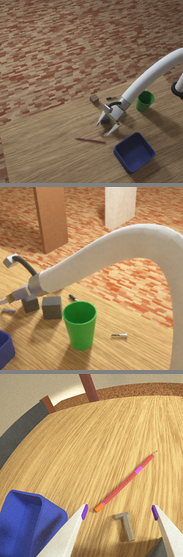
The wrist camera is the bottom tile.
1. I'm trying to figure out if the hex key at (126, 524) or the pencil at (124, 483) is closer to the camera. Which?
The hex key, it seems.
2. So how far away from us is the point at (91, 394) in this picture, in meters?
1.53 m or so.
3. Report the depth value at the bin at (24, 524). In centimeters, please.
Depth: 20 cm.
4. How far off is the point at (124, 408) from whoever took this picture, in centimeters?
The depth is 35 cm.
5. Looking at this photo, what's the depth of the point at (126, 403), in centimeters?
It's 38 cm away.
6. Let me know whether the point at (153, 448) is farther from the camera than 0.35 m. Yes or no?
no
